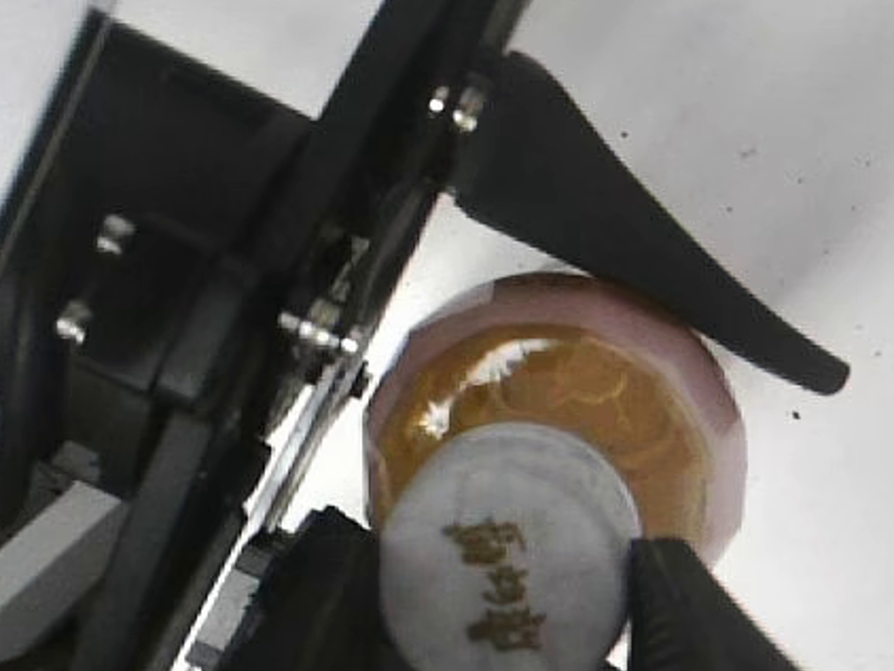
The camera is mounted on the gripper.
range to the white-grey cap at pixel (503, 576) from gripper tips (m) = 0.016
